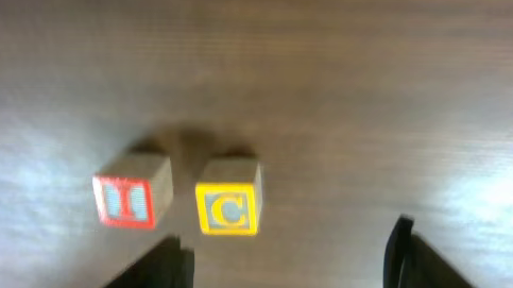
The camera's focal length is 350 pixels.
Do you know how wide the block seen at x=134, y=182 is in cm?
I'd put it at 4.0cm.

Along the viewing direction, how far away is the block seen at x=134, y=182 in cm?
About 16.8cm from the camera.

